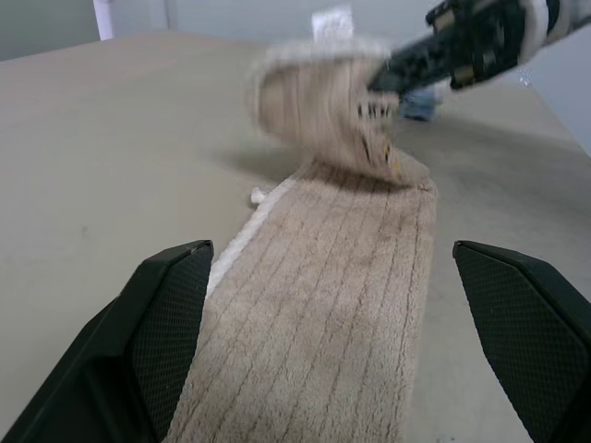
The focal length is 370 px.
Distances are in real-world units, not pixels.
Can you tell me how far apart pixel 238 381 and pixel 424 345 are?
0.089 m

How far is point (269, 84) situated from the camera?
25.3cm

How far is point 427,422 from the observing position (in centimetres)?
14.8

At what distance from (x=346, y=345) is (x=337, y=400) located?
0.088ft

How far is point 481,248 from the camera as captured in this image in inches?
3.61

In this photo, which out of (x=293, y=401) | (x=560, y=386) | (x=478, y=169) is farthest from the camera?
(x=478, y=169)

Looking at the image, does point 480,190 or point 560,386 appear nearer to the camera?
point 560,386

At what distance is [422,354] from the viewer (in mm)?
172

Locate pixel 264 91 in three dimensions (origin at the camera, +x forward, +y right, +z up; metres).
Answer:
(0.255, -0.023, 0.094)

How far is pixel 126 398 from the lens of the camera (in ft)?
0.197

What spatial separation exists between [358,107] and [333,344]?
0.156m

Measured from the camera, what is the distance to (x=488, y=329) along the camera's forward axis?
8.7 cm

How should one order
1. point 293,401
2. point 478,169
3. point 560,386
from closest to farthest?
1. point 560,386
2. point 293,401
3. point 478,169

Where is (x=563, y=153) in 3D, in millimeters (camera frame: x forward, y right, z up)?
(396, 290, 79)

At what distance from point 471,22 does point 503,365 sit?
9.36 inches

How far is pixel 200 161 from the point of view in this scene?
308 mm

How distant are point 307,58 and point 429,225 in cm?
14.1

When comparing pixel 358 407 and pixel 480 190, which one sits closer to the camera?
pixel 358 407

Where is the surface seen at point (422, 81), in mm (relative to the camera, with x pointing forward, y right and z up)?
(243, 83, 96)

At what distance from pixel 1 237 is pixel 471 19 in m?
0.329

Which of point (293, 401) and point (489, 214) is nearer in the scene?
point (293, 401)

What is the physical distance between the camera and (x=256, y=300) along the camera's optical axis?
18.7cm

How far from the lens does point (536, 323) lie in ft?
0.227
